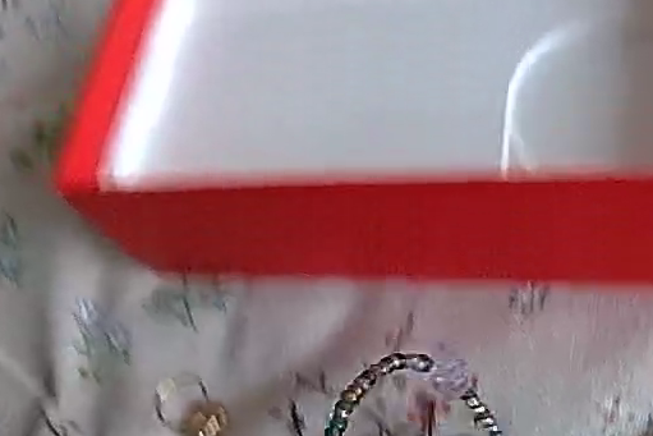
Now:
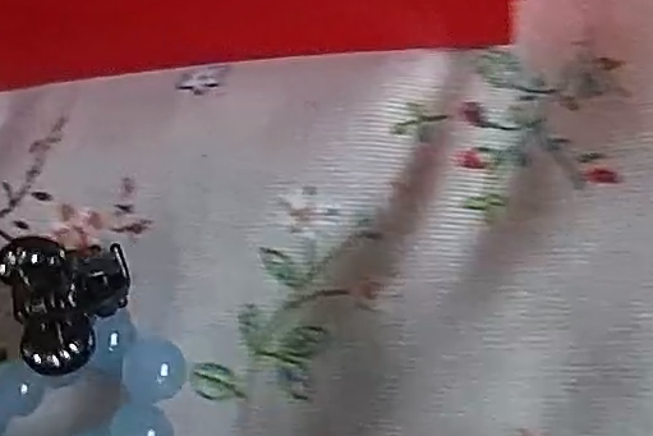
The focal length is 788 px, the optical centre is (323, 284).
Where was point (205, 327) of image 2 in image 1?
out of view
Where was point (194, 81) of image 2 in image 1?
[521, 298]
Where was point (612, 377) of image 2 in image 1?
out of view
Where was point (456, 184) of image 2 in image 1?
out of view
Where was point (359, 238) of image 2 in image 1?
out of view
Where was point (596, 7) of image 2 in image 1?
out of view
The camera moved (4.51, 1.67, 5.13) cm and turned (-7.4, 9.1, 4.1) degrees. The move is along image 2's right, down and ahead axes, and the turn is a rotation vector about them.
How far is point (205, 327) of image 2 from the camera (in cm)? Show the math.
In image 1: out of view, so can't triangulate
Depth ~ 14.4 cm
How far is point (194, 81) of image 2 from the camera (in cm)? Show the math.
In image 1: (521, 298)
Lens distortion: too large to triangulate
Depth ~ 15.5 cm
